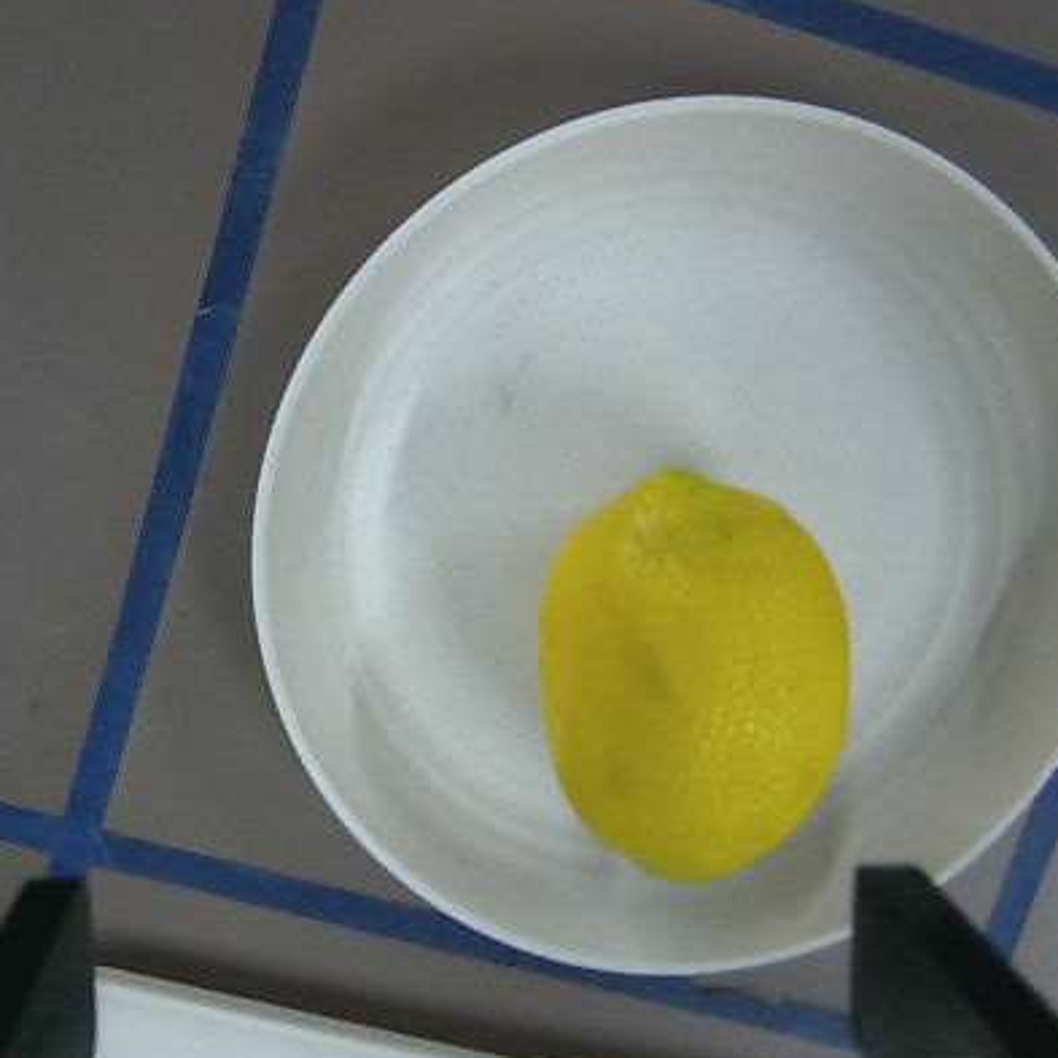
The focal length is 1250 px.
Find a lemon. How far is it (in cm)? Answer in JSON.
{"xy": [693, 617], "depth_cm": 24.2}
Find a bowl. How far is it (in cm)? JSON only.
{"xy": [763, 294], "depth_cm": 29.1}
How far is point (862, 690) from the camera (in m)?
0.310
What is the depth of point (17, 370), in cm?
29.1
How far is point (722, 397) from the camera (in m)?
0.295
